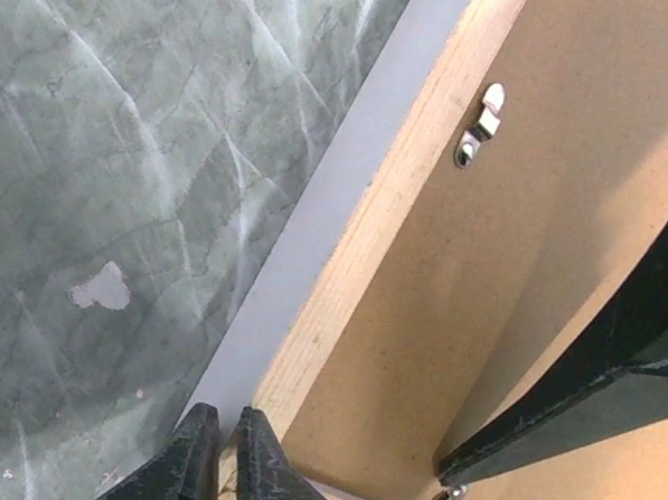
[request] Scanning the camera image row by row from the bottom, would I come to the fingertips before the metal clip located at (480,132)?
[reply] Yes.
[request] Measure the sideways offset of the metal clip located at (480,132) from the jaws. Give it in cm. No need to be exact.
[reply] Roughly 6 cm to the right.
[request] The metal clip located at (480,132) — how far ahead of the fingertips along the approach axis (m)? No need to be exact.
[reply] Approximately 0.07 m.
